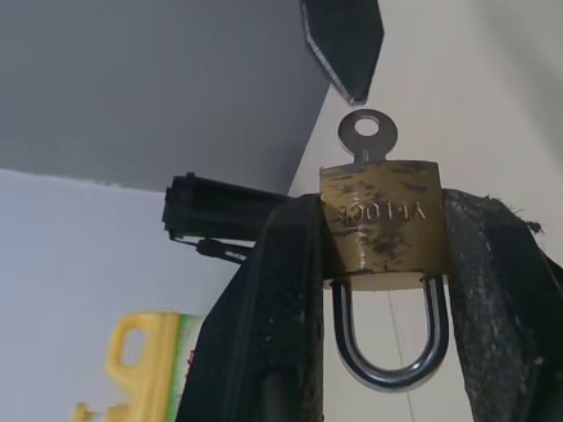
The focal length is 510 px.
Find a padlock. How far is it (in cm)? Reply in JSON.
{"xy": [382, 204], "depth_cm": 9.2}
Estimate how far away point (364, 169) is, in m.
0.10
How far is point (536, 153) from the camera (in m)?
0.24
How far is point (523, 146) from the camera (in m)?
0.25
